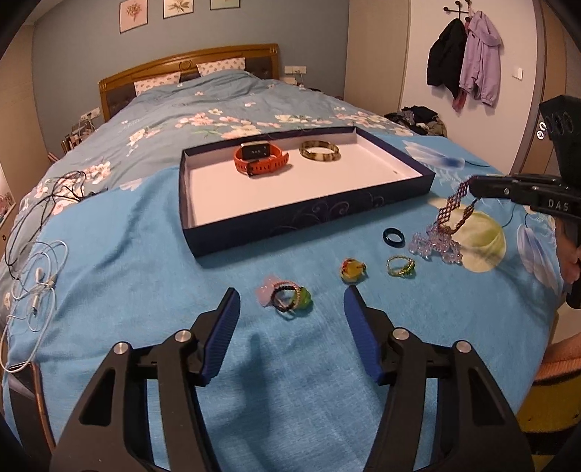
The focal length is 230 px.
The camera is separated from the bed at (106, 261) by 16.4 centimetres.
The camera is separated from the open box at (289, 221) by 19.7 centimetres.
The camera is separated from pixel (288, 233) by 20.5 centimetres.
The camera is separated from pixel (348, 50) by 190.7 centimetres.
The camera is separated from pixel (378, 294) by 15.9 centimetres.
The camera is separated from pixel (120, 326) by 12.5 centimetres.
